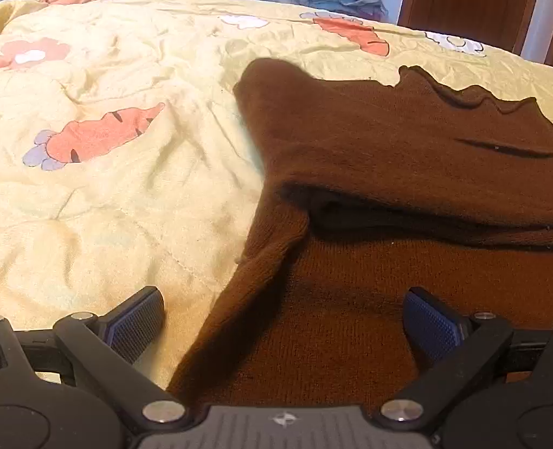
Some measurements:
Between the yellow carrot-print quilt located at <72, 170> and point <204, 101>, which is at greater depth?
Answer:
point <204, 101>
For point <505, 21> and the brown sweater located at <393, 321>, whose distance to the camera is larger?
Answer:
point <505, 21>
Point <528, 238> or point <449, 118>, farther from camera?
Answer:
point <449, 118>
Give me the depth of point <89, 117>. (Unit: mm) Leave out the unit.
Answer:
245
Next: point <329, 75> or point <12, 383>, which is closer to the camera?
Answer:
point <12, 383>
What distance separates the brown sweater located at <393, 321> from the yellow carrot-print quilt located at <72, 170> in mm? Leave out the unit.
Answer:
179
